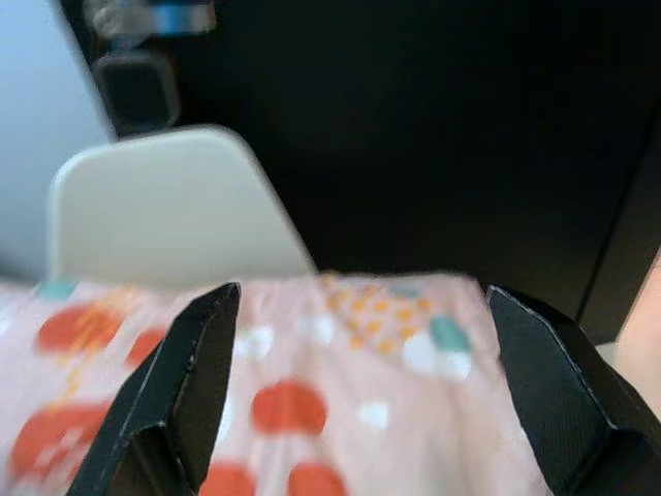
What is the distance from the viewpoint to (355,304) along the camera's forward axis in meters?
0.449

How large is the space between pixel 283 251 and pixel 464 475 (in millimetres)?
312

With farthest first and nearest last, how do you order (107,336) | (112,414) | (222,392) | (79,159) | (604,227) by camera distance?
1. (604,227)
2. (79,159)
3. (107,336)
4. (222,392)
5. (112,414)

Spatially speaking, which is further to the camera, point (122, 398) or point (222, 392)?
point (222, 392)

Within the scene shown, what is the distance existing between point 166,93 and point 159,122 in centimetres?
3.6

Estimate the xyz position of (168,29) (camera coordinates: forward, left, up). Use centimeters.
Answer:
(46.3, 18.0, 23.6)

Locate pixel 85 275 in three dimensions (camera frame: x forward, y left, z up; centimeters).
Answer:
(49.2, 29.0, -3.9)

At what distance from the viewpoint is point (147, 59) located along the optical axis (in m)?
0.466

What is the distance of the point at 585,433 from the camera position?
0.231 ft

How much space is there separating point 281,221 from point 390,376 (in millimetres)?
232

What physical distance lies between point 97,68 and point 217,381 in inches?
19.45

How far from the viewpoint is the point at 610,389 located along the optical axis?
0.230ft

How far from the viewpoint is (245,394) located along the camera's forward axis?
371 mm

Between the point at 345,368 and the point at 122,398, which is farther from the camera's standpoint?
the point at 345,368

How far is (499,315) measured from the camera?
0.349 ft

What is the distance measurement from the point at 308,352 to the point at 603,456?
1.142ft

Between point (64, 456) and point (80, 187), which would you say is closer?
point (64, 456)

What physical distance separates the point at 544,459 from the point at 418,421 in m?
0.307

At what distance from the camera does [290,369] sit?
15.30 inches

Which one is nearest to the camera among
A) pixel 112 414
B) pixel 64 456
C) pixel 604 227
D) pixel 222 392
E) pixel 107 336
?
pixel 112 414

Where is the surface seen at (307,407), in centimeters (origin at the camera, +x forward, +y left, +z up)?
(36.3, 2.1, -14.3)

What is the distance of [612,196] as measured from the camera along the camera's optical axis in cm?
84.3

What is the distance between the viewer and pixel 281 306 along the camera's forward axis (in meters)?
0.452
